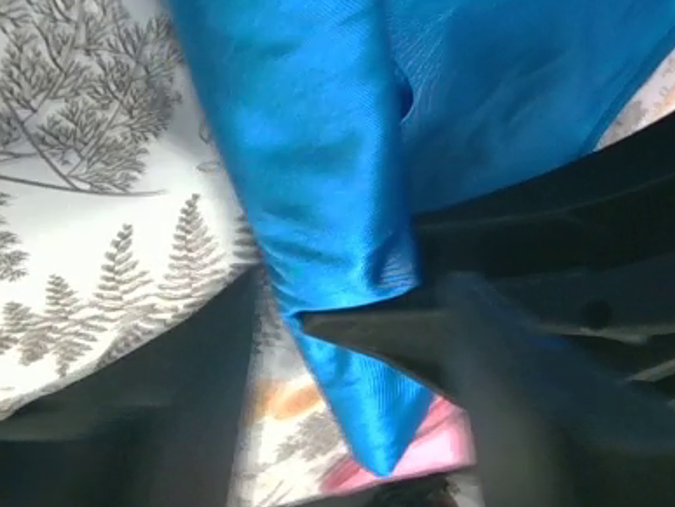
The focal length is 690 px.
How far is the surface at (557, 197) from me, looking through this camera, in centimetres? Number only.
18.8
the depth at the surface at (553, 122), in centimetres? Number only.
23.9
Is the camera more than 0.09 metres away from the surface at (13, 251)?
yes
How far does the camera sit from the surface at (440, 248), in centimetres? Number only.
19.9
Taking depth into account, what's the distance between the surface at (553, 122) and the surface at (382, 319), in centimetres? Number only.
10.2
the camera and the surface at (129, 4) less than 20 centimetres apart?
yes
